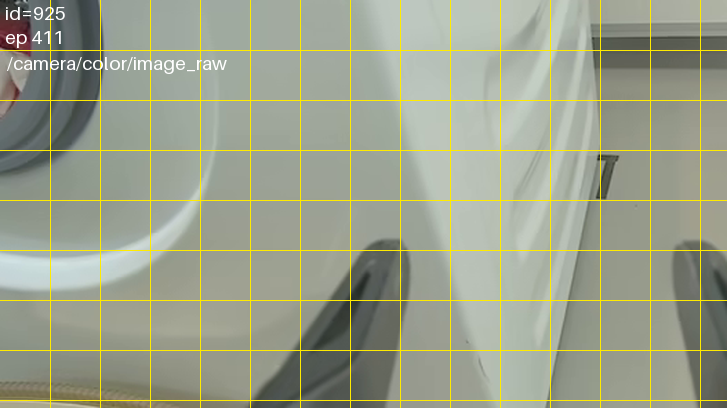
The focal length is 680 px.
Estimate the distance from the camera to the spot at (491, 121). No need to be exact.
39 centimetres
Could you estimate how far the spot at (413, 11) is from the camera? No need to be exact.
28 centimetres
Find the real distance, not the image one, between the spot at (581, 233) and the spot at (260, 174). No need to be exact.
45 centimetres
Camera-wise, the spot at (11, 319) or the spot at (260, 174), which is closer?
The spot at (260, 174)
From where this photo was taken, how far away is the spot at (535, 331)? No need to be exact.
48 centimetres
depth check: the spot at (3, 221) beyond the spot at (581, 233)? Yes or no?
No
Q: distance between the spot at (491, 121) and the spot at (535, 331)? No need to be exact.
18 centimetres
